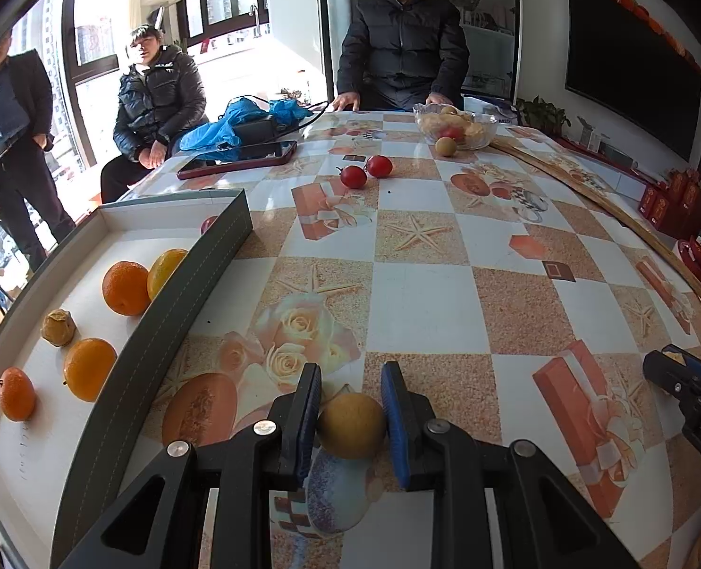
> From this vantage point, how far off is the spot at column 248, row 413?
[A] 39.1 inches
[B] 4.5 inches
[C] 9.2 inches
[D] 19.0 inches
B
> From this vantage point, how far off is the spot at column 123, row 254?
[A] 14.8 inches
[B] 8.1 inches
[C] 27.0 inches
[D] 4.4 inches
B
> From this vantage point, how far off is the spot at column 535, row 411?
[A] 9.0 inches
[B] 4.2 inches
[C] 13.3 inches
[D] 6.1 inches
B
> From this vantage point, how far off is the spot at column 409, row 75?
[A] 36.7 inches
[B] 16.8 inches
A
